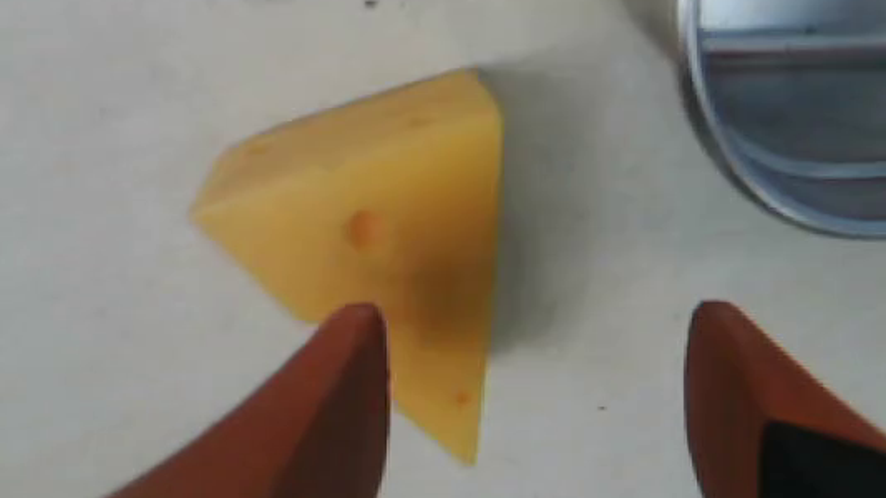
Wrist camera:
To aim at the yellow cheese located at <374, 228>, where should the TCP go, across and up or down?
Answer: 2.7 centimetres to the left; 1.4 centimetres up
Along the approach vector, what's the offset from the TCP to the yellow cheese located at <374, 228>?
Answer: 1.8 centimetres
